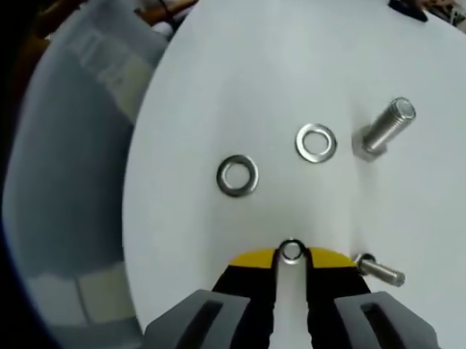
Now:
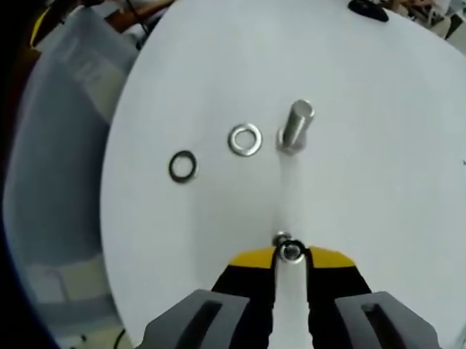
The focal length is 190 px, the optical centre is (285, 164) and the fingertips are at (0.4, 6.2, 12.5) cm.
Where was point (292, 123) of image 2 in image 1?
[386, 122]
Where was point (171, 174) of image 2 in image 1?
[219, 183]
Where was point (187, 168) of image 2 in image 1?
[242, 177]
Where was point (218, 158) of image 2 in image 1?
[282, 165]
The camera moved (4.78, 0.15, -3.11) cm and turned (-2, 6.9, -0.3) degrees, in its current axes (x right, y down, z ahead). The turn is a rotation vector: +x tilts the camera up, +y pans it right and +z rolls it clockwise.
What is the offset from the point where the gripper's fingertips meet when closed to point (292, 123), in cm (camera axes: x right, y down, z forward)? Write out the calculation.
In image 1: (386, 122)
Lens distortion: too large to triangulate
Depth by eye ≈ 15.1 cm
Right of the camera ≈ 0.5 cm
Down from the camera ≈ -3.4 cm
Offset = (right, down, depth) − fingertips = (0.5, -3.4, 15.1) − (0.4, 6.2, 12.5) = (0.1, -9.6, 2.6) cm
Between the fingers? no
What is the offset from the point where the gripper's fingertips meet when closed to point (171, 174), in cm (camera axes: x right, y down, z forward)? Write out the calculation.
In image 1: (219, 183)
Lens distortion: too large to triangulate
Depth by eye ≈ 17.4 cm
Right of the camera ≈ -12.0 cm
Down from the camera ≈ 1.0 cm
Offset = (right, down, depth) − fingertips = (-12.0, 1.0, 17.4) − (0.4, 6.2, 12.5) = (-12.4, -5.2, 4.9) cm
Between the fingers? no
